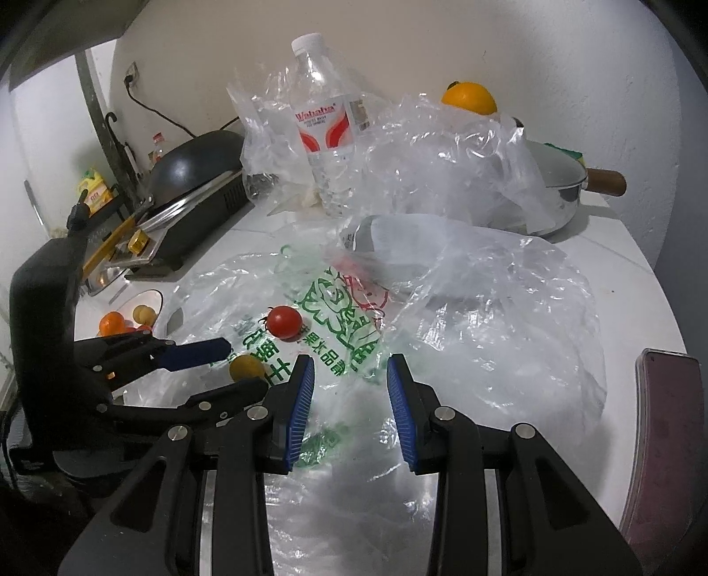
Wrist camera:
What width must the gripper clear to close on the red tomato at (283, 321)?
about 2.8 cm
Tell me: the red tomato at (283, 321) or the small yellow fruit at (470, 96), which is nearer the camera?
the red tomato
